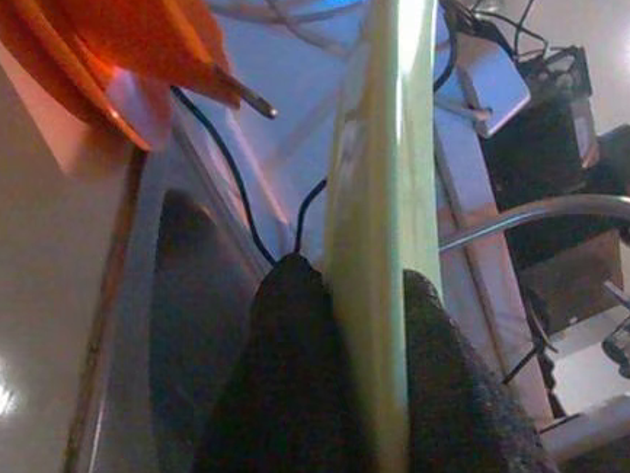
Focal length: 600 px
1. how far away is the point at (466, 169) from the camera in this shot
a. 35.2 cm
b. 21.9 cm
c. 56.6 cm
c.
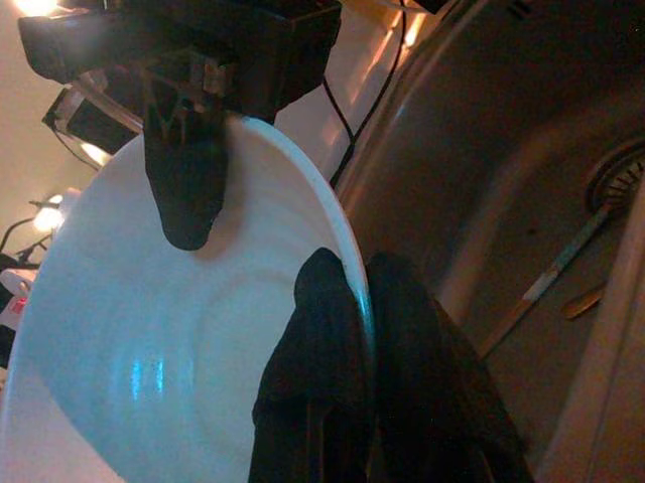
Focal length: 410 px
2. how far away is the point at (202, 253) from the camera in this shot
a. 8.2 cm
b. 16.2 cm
b.
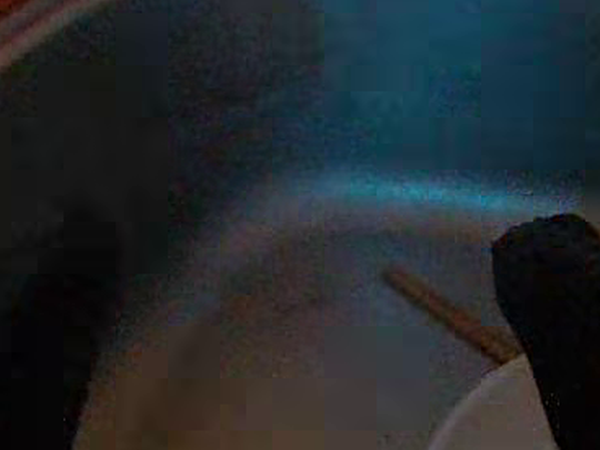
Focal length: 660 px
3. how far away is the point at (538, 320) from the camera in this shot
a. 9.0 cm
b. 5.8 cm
a.
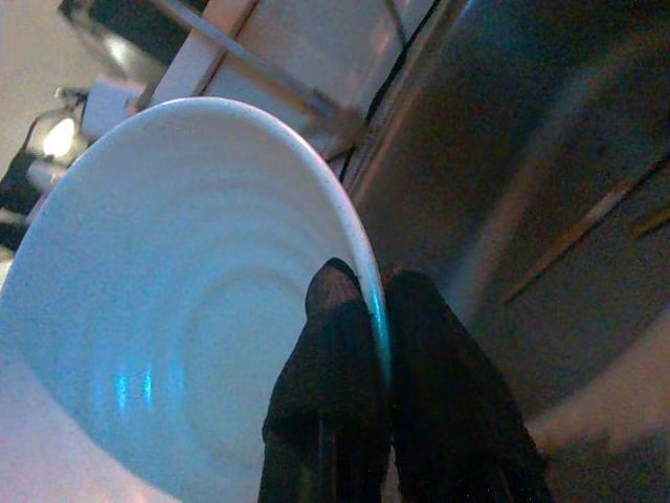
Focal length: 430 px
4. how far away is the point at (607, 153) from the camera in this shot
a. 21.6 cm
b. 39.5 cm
b.
